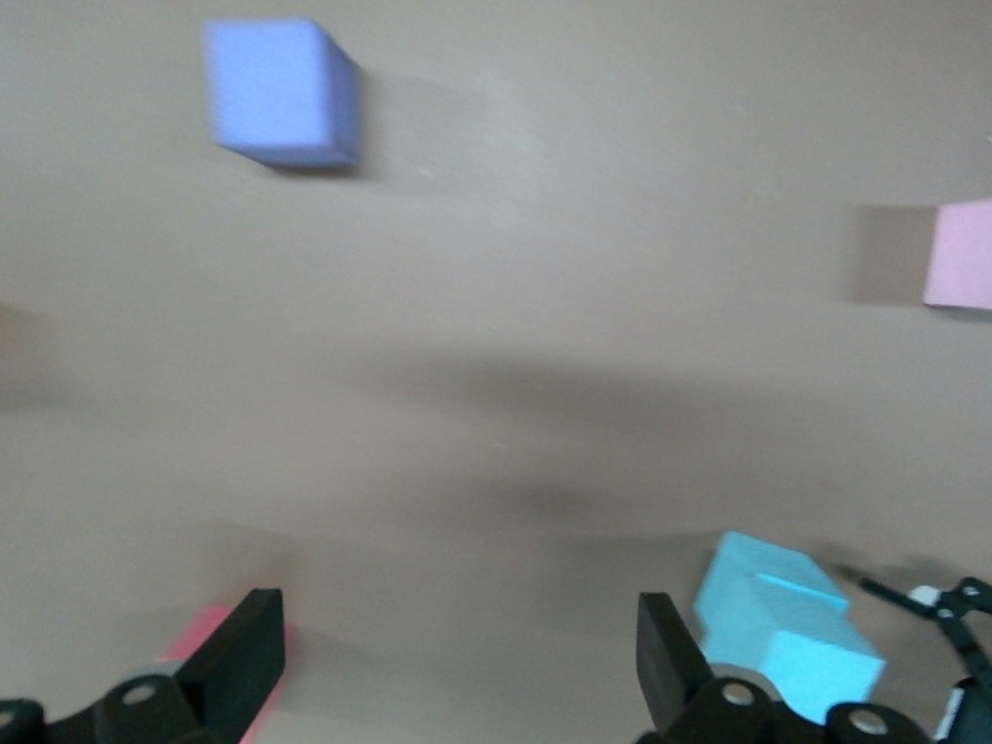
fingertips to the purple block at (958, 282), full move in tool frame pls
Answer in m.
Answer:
Right by 0.28 meters, up by 0.10 meters, forward by 0.20 meters.
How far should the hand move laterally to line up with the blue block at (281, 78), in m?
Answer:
Left by 0.10 meters.
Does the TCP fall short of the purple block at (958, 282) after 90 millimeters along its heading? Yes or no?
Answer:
Yes.
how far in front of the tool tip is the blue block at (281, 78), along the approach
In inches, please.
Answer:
6 inches.
